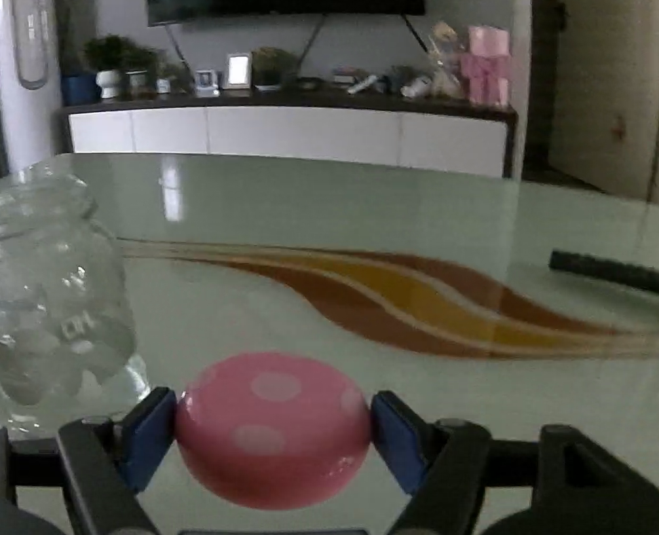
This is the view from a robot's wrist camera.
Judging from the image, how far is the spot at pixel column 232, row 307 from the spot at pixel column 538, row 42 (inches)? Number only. 77.2
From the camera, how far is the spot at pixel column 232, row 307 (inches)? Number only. 14.0
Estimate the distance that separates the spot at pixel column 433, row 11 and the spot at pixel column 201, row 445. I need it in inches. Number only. 73.6
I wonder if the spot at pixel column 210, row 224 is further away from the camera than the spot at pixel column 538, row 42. no
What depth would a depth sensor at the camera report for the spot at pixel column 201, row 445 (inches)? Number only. 4.4
